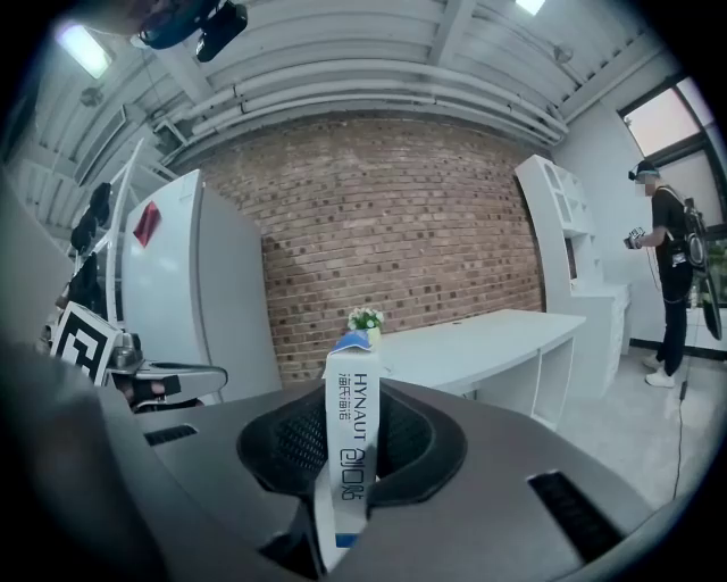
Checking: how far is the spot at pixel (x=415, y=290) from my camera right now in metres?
1.008 meters, roughly.
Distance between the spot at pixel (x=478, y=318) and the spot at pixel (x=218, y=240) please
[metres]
I get 1.370 meters.
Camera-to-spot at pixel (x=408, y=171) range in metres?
About 1.006 meters.
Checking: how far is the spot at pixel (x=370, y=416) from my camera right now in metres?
The camera is 0.081 meters from the spot at pixel (x=370, y=416).
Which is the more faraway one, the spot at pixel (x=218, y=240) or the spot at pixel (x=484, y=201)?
The spot at pixel (x=484, y=201).
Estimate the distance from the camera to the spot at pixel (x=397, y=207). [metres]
Roughly 1.002 meters from the viewpoint.
